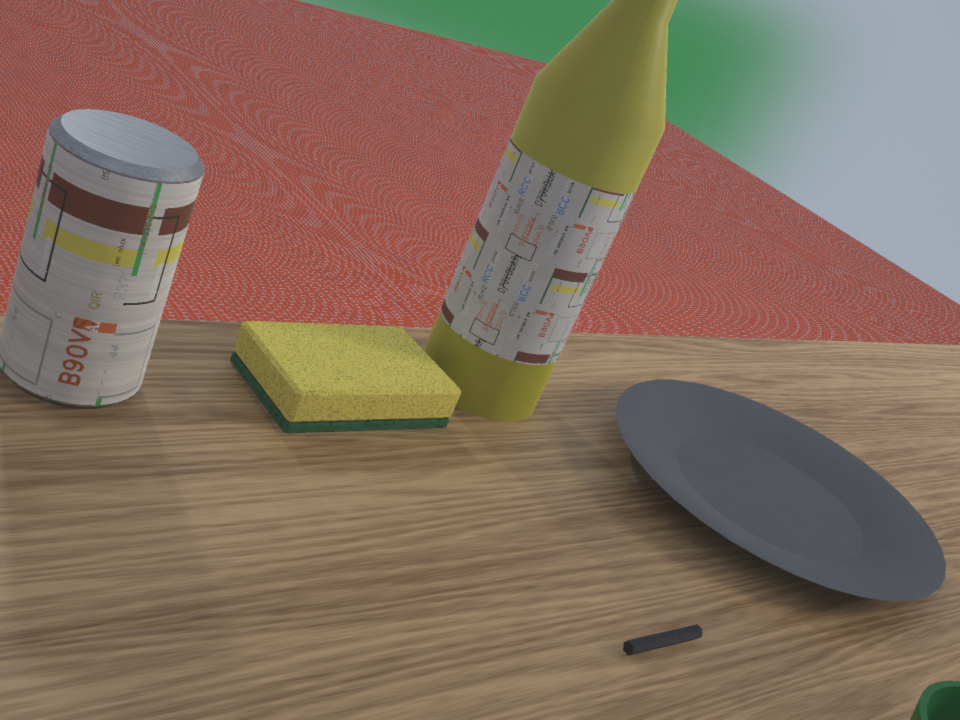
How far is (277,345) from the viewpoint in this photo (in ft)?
1.934

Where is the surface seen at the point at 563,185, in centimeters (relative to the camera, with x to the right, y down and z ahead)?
(4.4, -9.2, 60.3)

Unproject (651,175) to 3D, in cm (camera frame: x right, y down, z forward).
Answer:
(75.3, -81.0, 501.2)

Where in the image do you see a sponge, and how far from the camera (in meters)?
[342, 377], 0.586 meters

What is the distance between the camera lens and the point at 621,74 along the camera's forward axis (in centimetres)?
58.6

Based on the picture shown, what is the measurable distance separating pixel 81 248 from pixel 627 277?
3.214 meters

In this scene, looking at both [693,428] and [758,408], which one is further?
[758,408]

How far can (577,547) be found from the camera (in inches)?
22.79

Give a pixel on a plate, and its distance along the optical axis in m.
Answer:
[781,490], 0.722 m

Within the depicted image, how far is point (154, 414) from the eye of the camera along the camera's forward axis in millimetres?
539

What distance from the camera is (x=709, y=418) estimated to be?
0.766 m

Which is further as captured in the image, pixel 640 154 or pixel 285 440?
pixel 640 154

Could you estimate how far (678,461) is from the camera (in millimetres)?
702

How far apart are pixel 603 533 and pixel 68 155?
32.1 centimetres

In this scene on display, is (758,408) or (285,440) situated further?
(758,408)

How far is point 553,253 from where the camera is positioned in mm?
619

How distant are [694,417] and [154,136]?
1.333ft

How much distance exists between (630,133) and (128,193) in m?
0.259

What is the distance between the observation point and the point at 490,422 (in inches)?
26.05
